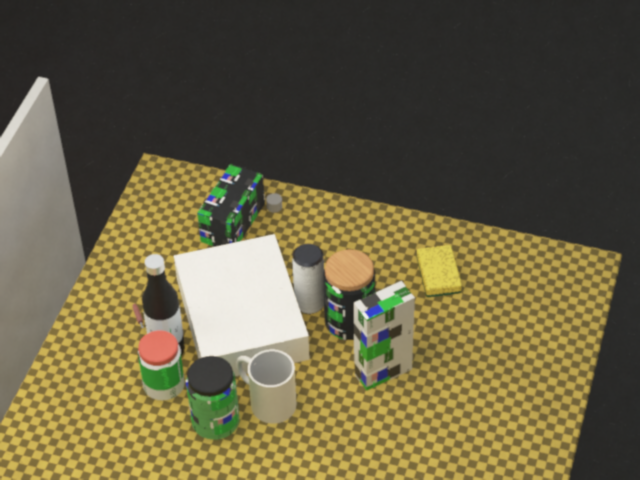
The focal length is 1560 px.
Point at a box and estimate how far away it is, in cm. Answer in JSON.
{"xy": [241, 301], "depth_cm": 266.8}
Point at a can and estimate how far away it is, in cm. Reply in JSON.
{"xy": [308, 277], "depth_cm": 265.5}
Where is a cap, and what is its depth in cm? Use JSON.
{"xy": [274, 202], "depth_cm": 288.1}
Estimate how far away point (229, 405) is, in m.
2.506
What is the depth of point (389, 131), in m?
4.112
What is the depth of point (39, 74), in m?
4.285
